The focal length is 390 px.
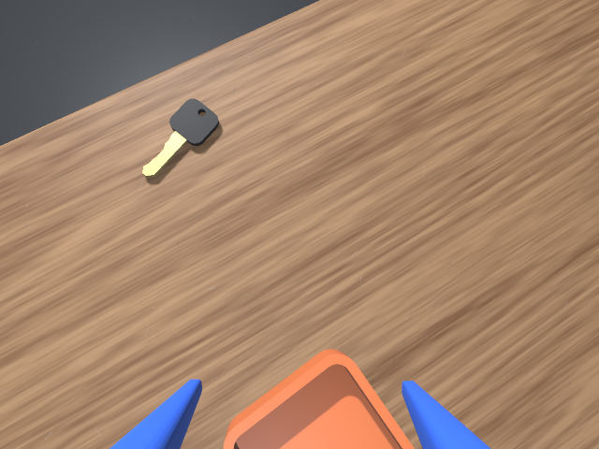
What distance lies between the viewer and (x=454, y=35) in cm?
23.0

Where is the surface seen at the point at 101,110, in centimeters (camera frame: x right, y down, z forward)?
(-10.3, -5.9, 20.2)

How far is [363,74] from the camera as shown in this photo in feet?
0.722

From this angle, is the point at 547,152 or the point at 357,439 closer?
the point at 357,439

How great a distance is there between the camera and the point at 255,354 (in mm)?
189

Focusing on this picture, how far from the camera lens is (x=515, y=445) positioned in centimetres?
19.3

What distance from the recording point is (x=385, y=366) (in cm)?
19.4

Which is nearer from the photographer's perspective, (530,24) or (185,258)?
(185,258)

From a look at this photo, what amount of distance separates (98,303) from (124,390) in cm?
4.2

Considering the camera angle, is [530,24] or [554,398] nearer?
[554,398]

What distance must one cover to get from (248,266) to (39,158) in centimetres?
11.8

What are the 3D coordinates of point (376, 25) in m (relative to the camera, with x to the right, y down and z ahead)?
(0.045, -0.116, 0.226)

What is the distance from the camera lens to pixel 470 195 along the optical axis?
214mm

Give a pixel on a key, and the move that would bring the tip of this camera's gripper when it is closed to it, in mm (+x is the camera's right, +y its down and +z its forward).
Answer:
[184,133], offset (-60, -100, 73)

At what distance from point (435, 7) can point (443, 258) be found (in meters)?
0.150

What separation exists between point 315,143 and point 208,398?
139mm

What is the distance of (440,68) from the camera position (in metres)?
0.225

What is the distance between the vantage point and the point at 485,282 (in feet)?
0.675
